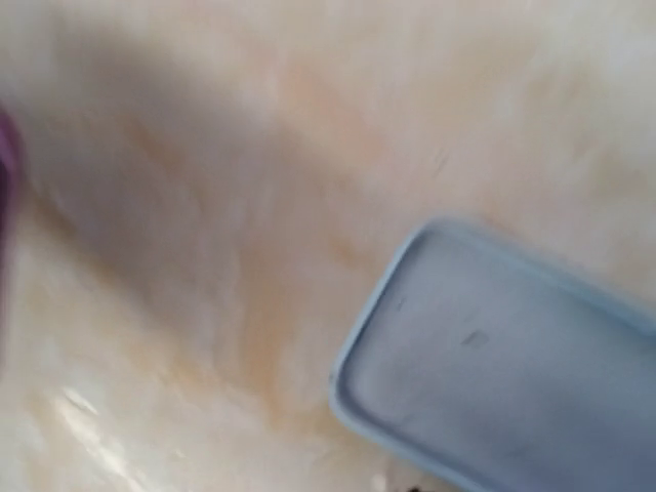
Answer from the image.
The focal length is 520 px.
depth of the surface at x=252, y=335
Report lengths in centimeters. 18.2 centimeters
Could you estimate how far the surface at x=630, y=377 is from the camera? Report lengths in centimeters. 16.0 centimeters
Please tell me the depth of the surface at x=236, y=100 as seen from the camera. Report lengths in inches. 8.2 inches
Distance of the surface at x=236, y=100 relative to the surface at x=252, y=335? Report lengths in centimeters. 9.6 centimeters
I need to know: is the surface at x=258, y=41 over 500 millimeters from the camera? no
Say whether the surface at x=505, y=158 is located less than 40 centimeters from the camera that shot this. yes
